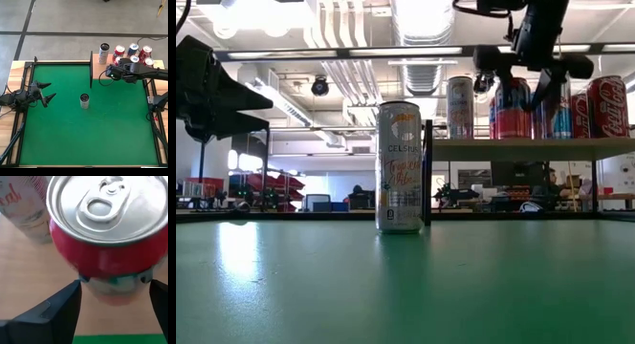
Prompt: Lateral shift needed to align the end effector with the red can at column 115, row 233?
Response: 0.7cm left

